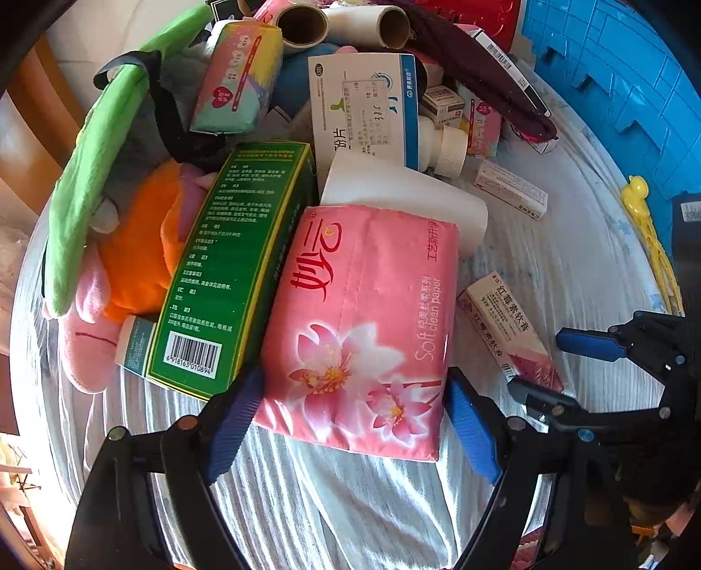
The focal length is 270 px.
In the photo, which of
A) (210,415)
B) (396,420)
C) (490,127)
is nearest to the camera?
(210,415)

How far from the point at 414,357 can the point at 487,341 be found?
66 millimetres

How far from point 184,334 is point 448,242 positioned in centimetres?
12.8

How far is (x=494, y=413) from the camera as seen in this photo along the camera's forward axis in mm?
76

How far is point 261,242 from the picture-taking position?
0.12 metres

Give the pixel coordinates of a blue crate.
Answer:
[614, 88]

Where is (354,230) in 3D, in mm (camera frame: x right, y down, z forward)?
(2, -29, 120)

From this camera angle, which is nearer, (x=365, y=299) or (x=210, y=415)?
(x=210, y=415)

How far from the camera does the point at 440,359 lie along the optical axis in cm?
10.5

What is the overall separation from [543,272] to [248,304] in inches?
7.72

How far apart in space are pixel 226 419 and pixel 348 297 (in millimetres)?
68

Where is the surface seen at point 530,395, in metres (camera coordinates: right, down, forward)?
(0.094, 0.052, 0.110)

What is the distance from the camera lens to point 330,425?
10.1 cm

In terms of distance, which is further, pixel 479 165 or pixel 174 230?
pixel 479 165

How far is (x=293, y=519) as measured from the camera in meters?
0.10

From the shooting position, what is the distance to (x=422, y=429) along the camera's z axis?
9.8 centimetres

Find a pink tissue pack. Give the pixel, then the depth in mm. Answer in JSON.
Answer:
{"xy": [364, 325], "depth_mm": 109}

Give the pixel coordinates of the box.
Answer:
[508,329]

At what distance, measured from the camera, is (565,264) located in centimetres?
16.7

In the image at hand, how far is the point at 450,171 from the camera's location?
0.18 metres
